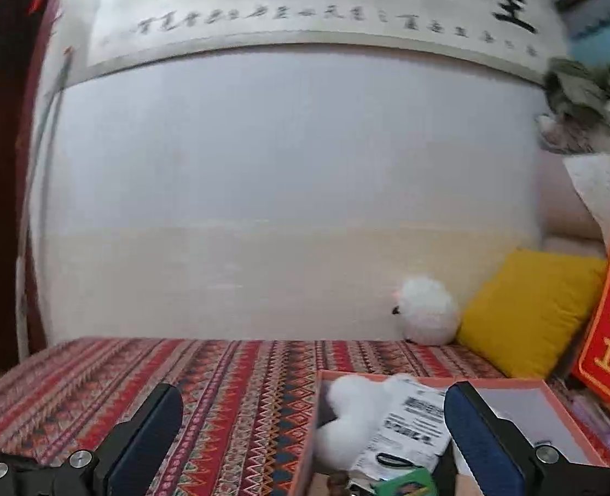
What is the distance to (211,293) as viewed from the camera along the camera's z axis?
0.966 meters

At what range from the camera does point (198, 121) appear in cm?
96.0

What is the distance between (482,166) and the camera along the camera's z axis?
97.0 cm

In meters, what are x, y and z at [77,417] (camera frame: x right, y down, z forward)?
(-0.433, 0.299, 0.467)

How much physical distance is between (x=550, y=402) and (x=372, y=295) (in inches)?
25.02

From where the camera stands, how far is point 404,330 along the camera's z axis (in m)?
0.944

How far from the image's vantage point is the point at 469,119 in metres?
0.966

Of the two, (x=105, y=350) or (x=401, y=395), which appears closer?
(x=401, y=395)

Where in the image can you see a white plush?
[349, 414]

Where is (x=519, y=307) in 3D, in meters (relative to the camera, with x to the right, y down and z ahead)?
(0.572, 0.143, 0.757)

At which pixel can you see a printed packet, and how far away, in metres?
[409,430], 0.333 metres

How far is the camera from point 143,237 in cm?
96.3

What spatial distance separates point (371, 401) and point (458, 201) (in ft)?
2.612

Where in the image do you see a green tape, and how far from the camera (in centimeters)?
(406, 488), 26.0 centimeters

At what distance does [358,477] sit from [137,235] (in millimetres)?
930

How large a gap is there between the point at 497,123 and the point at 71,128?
1.478 m

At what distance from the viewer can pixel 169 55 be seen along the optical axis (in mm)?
953

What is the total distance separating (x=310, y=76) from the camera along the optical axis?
3.153ft

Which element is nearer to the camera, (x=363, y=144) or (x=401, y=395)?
(x=401, y=395)
